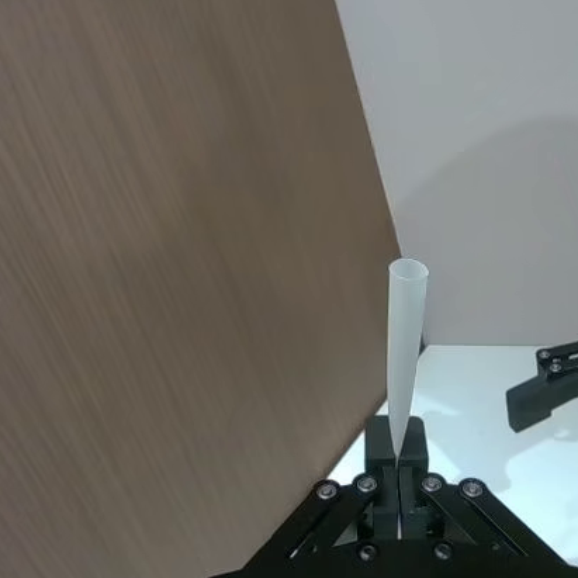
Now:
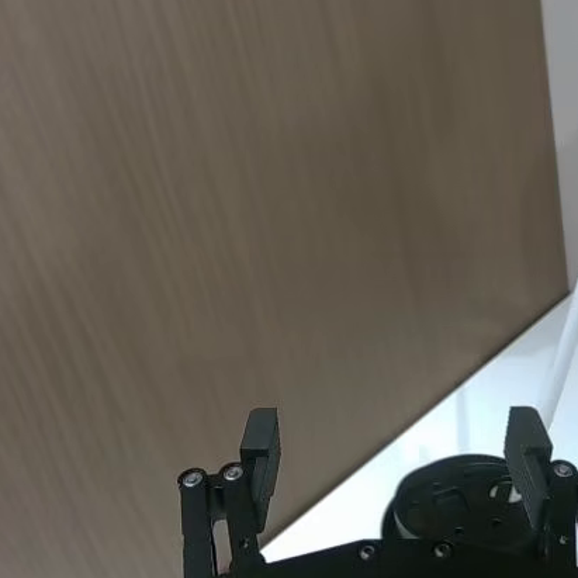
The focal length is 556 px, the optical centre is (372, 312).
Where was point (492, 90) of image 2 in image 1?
[319, 176]
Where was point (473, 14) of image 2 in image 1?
[287, 107]
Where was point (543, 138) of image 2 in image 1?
[376, 209]
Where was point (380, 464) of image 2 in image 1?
out of view
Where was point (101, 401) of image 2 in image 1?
out of view
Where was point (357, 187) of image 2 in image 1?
[188, 309]
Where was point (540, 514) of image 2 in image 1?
on the gripper
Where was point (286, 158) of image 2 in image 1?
[99, 300]
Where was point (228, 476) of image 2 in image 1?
on the gripper
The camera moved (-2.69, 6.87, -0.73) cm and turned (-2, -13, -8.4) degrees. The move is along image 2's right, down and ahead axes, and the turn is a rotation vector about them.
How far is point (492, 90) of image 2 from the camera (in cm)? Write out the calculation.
In image 1: (319, 176)
Lens distortion: small
Without the rotation = (319, 176) rotated by (2, 13, 8.4) degrees = (468, 157)
Shift in y = 157 - 90 = 67 px
Pixels from centre = 157 - 312 = -155 px
Depth = (focal length * move down - pixels from centre * move ahead) / shift = (556 * 6.87 - (-155) * (-0.73)) / 67 = (3819.72 - 113.15) / 67 = 3706.57 / 67 = 55.3 cm
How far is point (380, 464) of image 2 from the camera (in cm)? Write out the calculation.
In image 1: out of view, so can't triangulate
Depth by eye ≈ 44.3 cm
